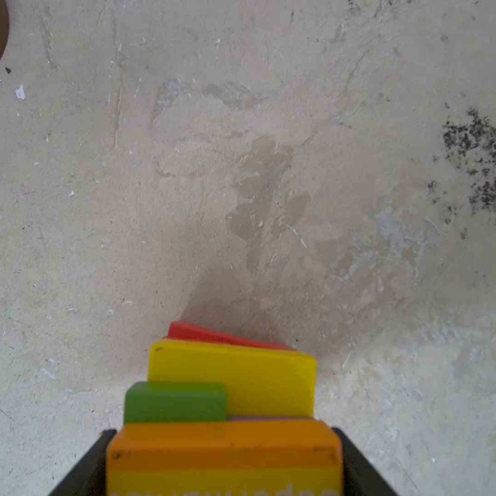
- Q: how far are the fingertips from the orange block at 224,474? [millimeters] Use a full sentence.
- The straight-line distance between the gripper tips and the orange block at 224,474 is 21 mm.
